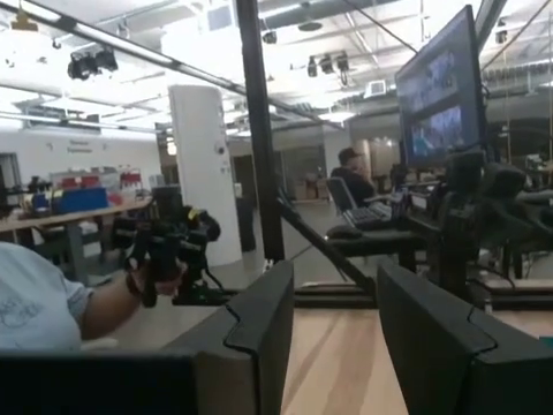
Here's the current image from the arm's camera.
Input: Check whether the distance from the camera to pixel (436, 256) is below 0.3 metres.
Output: no
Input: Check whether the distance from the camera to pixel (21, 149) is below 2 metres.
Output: no
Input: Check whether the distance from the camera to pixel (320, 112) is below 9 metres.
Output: yes
